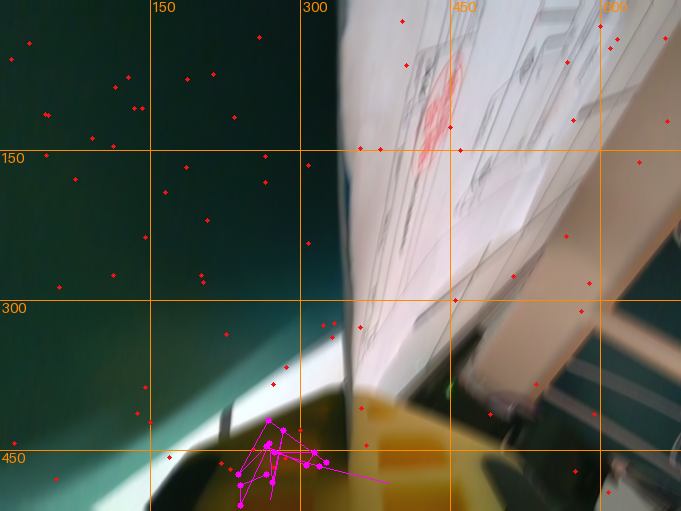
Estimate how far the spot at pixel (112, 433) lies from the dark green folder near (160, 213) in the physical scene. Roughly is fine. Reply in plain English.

Going straight from the dark green folder near (160, 213) to the spot at pixel (112, 433) covers 2 inches.

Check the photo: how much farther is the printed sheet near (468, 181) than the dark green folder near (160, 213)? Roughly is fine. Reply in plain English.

The extra depth of the printed sheet near (468, 181) over the dark green folder near (160, 213) is 4 inches.

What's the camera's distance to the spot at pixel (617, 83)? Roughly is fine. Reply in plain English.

In camera coordinates, the spot at pixel (617, 83) has a depth of 12 inches.

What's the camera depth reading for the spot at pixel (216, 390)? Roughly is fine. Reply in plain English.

The spot at pixel (216, 390) appears at a camera distance of 4 inches.

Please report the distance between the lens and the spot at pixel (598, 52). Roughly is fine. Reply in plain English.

The camera sees the spot at pixel (598, 52) at a depth of 8 inches.

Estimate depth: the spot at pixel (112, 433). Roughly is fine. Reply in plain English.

The picture puts the spot at pixel (112, 433) at a depth of 3 inches.

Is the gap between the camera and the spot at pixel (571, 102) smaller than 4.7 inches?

no

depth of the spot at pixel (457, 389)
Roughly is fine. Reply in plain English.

From the look of it, the spot at pixel (457, 389) is 15 inches from the camera.

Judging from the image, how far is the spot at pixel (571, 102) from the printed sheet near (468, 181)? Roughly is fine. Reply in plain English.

The segment joining the spot at pixel (571, 102) and the printed sheet near (468, 181) has a length of 5 inches.

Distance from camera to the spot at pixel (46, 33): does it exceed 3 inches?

no

